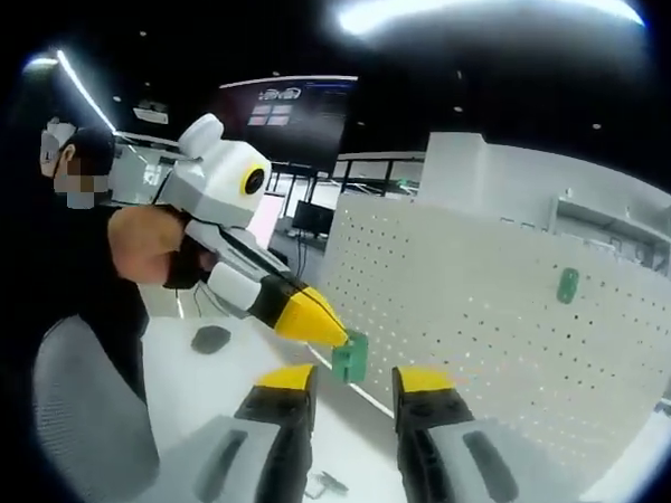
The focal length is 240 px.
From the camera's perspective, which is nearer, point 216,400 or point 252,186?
point 252,186

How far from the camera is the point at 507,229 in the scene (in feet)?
0.816

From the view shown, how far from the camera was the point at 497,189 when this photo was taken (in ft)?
7.294

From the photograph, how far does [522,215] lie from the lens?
197.7cm

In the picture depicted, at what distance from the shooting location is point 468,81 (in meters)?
1.640

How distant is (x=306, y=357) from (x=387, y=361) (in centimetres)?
20.5

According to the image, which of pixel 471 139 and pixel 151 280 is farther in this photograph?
pixel 471 139

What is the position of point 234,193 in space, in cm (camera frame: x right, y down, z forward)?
(-7.3, -4.1, 15.6)

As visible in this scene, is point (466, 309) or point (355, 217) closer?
point (466, 309)

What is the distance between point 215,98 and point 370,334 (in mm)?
991

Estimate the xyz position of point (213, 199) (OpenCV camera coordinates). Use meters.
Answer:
(-0.082, -0.035, 0.141)

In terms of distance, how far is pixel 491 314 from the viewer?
10.01 inches

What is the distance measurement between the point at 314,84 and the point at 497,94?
7.353 ft

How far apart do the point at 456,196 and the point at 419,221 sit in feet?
8.132

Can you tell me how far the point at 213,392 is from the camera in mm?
301

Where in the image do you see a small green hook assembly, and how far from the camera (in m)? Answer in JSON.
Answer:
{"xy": [350, 356], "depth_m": 0.150}

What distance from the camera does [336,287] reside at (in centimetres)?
47.8

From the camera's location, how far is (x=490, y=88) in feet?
5.155
